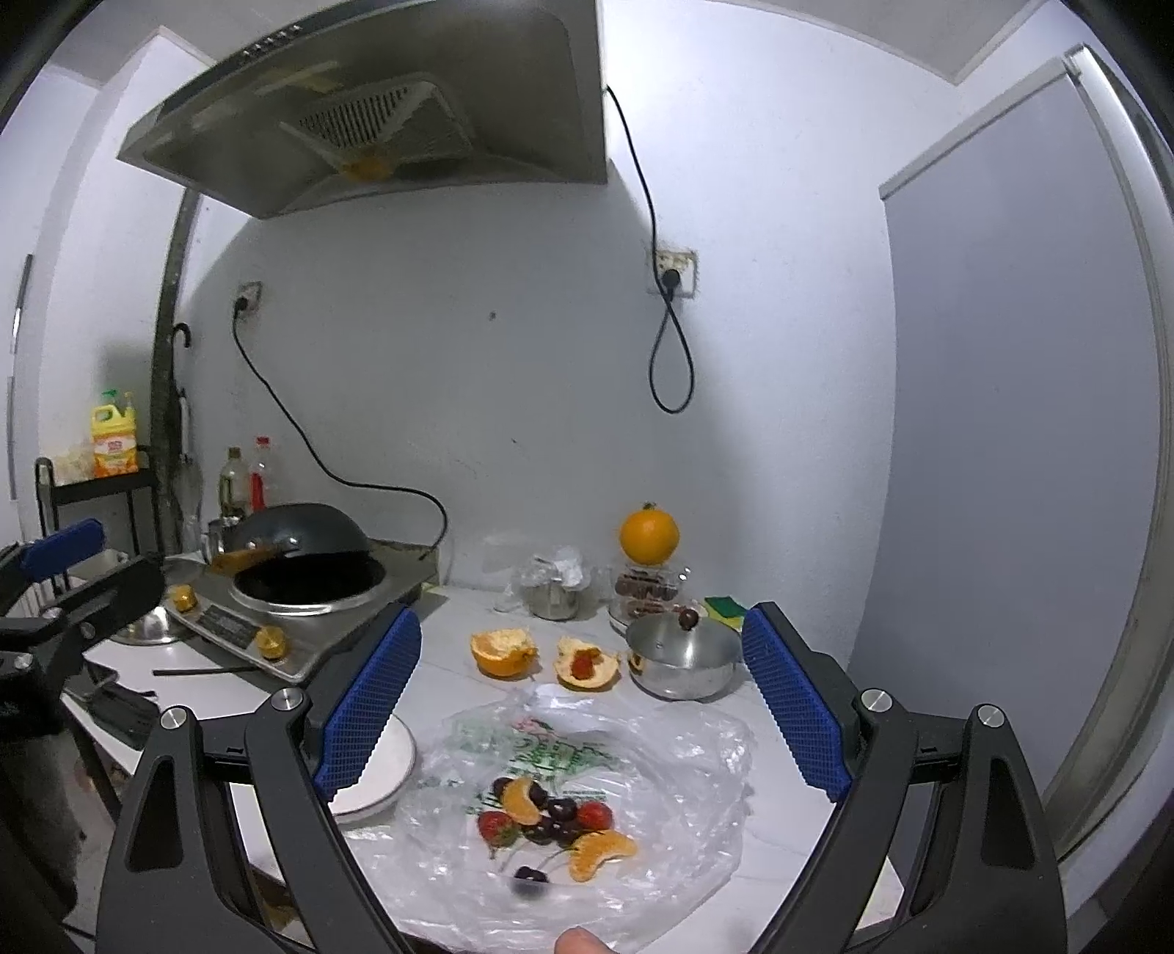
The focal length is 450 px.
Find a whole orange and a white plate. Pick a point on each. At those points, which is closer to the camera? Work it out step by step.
Whole orange: pixel (650, 534), depth ≈ 68.4 cm
White plate: pixel (389, 766), depth ≈ 35.5 cm
Depths: 35.5 < 68.4
Answer: white plate
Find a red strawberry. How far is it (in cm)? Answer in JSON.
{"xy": [593, 816], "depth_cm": 30.8}
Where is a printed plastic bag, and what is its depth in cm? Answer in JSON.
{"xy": [670, 770], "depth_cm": 35.3}
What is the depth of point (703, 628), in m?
0.58
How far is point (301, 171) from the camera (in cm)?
67.3
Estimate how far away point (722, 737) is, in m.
0.32
